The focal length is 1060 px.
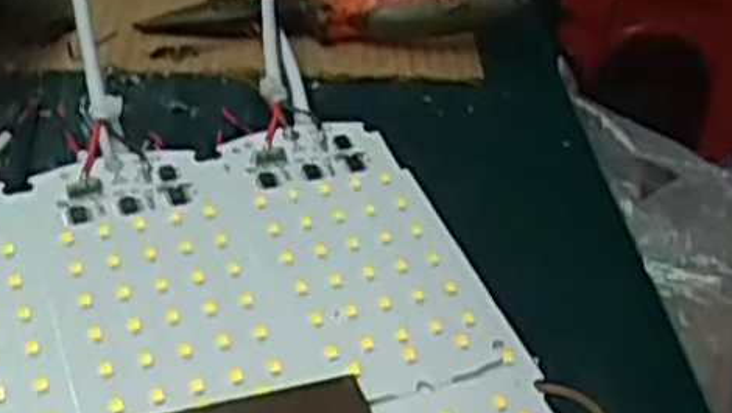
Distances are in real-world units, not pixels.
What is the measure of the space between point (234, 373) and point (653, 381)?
0.130 meters

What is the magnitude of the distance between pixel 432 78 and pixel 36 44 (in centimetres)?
15.4

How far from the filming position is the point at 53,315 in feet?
0.784

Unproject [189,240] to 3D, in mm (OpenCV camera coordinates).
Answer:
(-44, 8, 260)

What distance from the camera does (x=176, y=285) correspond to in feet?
0.823

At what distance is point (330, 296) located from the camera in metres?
0.257

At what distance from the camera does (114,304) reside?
0.803ft

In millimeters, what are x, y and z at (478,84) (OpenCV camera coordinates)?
(44, -48, 414)

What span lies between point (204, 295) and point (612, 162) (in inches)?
18.91

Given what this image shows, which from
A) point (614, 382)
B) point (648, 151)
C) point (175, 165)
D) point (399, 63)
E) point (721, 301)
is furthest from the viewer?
point (648, 151)

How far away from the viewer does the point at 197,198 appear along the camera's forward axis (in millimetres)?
270

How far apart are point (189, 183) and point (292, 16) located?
166 mm

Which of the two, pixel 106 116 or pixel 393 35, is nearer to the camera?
pixel 106 116

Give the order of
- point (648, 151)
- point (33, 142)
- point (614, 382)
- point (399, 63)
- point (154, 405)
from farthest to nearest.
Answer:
point (648, 151) > point (399, 63) > point (33, 142) > point (614, 382) > point (154, 405)

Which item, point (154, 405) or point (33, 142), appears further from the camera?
point (33, 142)

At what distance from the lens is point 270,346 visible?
0.244m

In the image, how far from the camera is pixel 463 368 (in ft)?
0.816

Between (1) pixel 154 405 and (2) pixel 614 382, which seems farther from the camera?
(2) pixel 614 382

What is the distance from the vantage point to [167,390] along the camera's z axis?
0.231 metres

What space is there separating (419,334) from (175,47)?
20.6 cm

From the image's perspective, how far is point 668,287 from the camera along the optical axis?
57.4cm

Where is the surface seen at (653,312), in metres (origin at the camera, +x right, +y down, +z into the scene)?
(0.088, 0.032, 0.326)

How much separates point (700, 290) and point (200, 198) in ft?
1.248
